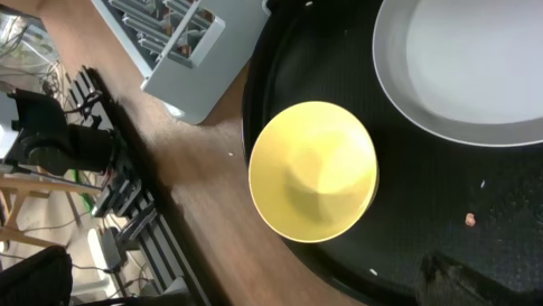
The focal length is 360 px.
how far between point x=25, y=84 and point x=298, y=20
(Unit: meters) 2.401 meters
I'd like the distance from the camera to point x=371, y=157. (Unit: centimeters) Approximately 31.1 centimeters.
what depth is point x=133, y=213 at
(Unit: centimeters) Point x=133, y=213 sits about 47.4 centimeters away.
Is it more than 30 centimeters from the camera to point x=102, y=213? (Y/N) Y
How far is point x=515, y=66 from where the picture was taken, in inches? I'd estimate 11.3 inches.
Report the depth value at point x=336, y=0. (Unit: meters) Roughly 0.378 meters from the viewpoint.
